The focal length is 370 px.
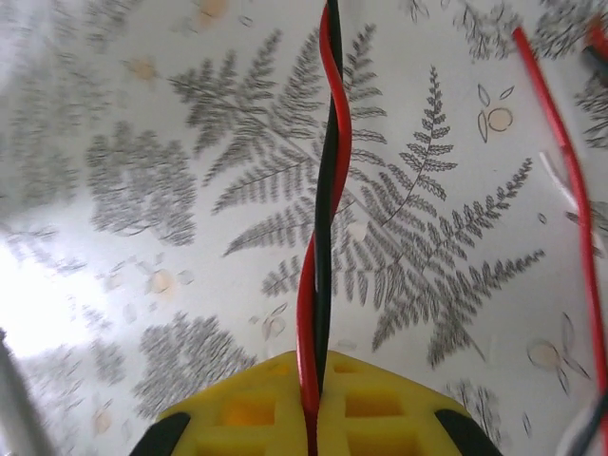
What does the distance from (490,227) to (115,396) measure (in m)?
0.17

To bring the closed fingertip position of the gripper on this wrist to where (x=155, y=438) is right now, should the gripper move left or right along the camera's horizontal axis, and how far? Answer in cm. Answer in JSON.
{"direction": "left", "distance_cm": 2.5}

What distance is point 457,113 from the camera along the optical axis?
122mm

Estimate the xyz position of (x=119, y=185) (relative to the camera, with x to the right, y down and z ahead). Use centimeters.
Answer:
(-8.7, -2.0, 17.2)

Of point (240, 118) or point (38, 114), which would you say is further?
point (38, 114)

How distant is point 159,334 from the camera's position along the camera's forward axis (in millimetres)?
159

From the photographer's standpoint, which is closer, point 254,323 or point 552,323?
point 552,323

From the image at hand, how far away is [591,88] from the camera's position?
0.358 ft

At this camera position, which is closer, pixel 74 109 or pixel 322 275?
pixel 322 275

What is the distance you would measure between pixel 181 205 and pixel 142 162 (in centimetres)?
3.0

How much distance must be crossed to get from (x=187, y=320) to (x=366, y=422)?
0.365ft

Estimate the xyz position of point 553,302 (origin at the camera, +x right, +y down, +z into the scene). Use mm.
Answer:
(74, 22, 109)

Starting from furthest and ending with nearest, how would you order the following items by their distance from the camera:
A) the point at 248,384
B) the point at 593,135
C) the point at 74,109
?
the point at 74,109, the point at 593,135, the point at 248,384

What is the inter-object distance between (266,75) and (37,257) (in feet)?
0.49

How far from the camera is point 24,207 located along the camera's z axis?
195 mm

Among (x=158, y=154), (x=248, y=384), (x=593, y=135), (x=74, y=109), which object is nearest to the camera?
(x=248, y=384)

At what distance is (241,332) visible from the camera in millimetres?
145

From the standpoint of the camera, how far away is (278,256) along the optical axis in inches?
5.57

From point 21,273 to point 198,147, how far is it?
0.407 feet

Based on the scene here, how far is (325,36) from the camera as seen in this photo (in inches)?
5.09

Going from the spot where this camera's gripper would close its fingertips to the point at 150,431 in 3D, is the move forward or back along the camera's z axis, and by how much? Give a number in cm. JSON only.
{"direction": "back", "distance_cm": 3.4}

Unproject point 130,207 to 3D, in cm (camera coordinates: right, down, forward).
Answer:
(-8.0, -0.9, 16.9)

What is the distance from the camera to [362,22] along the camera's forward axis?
5.31 inches

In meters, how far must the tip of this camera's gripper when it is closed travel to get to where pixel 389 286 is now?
0.05

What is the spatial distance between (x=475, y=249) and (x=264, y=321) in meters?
0.08

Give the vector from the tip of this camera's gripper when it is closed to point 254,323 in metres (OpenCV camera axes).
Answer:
(-0.022, 0.001, 0.050)

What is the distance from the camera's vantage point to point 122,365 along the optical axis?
16.6 centimetres
